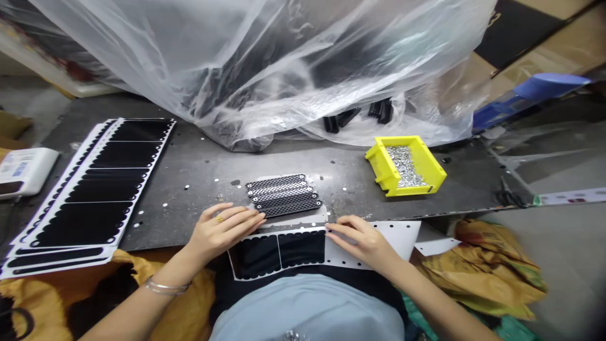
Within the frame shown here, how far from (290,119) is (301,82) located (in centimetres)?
13.3

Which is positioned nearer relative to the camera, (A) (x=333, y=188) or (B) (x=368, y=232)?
(B) (x=368, y=232)

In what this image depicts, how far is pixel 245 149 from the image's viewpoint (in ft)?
1.295

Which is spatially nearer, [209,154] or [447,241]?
[209,154]

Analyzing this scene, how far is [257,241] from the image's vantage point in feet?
1.342

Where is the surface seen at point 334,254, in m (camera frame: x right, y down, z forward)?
(0.071, 0.251, 0.352)

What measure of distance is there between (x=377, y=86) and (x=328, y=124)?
153 millimetres

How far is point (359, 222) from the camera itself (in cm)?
28.6

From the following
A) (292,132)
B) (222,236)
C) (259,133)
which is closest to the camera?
(222,236)

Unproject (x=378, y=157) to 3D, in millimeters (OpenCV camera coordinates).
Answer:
(181, -43, 384)

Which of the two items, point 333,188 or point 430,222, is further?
point 430,222

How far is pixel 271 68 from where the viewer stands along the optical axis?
31.3 cm

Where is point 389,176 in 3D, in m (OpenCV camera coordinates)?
(0.188, 0.019, 0.349)

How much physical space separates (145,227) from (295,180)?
0.332 metres

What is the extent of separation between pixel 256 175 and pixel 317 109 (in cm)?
24.5

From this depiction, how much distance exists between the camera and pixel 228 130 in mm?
364

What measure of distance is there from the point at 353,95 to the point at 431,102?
1.165 ft

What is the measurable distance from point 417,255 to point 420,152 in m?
0.612

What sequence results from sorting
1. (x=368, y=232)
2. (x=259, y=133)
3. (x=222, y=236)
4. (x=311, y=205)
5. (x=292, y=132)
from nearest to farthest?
(x=222, y=236) → (x=368, y=232) → (x=311, y=205) → (x=259, y=133) → (x=292, y=132)

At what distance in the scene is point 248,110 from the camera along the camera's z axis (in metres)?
0.342

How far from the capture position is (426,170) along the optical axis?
376mm

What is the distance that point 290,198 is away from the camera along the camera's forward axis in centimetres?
31.9

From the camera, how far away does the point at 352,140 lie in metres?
0.441
